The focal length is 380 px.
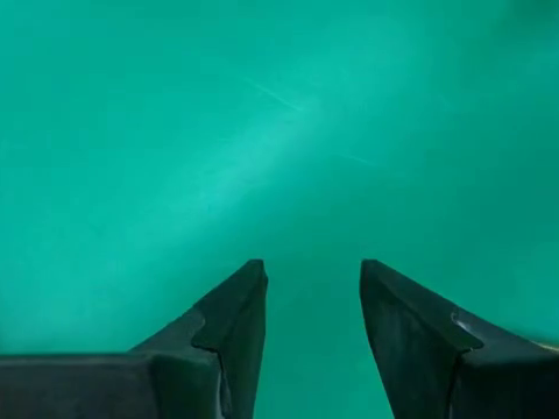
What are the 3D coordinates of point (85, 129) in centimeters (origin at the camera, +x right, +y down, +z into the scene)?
(-8.5, -3.5, 16.5)

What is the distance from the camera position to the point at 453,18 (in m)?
0.18

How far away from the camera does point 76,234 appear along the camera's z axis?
163 millimetres

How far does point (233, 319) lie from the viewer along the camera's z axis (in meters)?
0.07

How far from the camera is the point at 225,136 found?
0.17m

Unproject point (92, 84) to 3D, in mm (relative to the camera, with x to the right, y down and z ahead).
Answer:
(-83, -55, 166)

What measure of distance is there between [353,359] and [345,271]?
1.55 inches

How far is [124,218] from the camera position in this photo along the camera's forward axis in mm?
165

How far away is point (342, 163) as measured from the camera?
0.17 meters

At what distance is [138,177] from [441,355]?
142 millimetres

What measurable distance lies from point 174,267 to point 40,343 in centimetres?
6.6

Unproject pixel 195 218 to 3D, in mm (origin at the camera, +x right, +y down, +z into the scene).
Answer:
(-37, 4, 167)

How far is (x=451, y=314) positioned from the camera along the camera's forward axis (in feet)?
0.23

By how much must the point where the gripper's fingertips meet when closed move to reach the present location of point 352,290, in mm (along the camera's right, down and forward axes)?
(23, 16, 60)

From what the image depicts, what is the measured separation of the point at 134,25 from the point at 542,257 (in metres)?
0.21

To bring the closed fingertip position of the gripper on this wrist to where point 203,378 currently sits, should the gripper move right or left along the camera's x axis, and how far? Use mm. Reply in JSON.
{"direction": "left", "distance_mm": 20}

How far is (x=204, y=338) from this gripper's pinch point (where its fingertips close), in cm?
5.1

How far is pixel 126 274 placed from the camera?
16.4 centimetres

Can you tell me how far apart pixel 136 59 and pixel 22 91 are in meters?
0.05

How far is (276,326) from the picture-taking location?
0.547 feet

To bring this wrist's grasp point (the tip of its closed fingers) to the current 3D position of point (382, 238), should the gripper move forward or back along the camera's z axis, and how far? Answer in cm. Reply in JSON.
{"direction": "forward", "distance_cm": 6.2}
